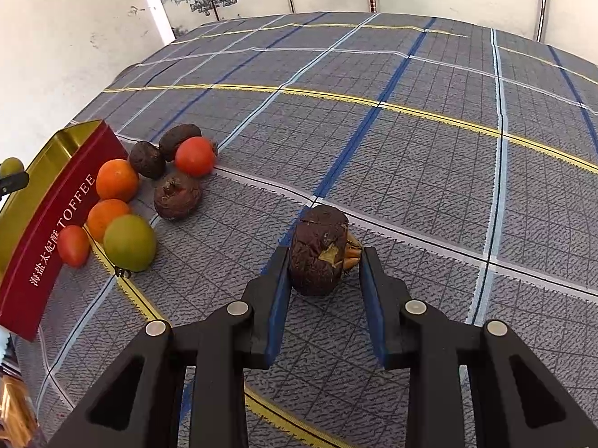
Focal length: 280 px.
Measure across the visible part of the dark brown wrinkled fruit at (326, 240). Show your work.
Actual size: about 3.7 cm
Opposite edges: (321, 296), (330, 206)
Size in pixels = sqrt((330 - 321)^2 + (296 - 206)^2) = 90 px
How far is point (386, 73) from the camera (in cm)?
25.7
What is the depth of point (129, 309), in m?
0.126
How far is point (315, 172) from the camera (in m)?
0.178
